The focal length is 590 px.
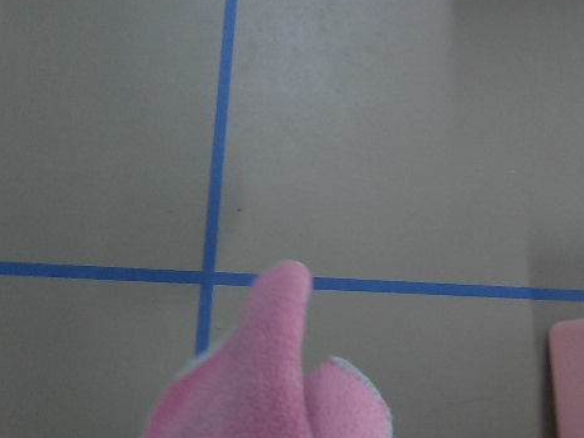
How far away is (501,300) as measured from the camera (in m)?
0.502

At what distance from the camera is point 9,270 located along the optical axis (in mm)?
444

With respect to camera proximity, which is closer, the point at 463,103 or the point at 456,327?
the point at 456,327

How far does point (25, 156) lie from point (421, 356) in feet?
1.161

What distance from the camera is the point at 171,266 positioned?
46.3 cm

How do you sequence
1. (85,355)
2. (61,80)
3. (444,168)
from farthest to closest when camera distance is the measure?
(444,168)
(61,80)
(85,355)

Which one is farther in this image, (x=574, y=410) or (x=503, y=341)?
(x=503, y=341)

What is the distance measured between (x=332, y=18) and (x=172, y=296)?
0.923ft

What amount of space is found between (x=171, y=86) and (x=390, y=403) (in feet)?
1.034

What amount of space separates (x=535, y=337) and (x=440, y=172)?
0.534ft

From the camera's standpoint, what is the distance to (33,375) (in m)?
0.434

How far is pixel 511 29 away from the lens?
1.809 feet

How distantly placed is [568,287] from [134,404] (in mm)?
376

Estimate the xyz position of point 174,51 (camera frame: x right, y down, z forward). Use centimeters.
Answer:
(-10.0, -14.2, 49.4)

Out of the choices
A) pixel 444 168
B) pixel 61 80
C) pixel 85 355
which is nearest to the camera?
pixel 85 355

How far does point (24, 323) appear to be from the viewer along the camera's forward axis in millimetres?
439

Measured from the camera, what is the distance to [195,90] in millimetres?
491

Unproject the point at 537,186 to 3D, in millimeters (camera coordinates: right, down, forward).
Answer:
(223, -29, 527)

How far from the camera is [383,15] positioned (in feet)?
1.745

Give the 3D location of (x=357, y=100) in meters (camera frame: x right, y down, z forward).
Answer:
(0.058, -0.105, 0.513)

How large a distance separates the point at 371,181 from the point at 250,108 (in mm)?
121

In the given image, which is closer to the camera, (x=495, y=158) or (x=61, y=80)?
(x=61, y=80)

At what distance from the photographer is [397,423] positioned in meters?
0.470
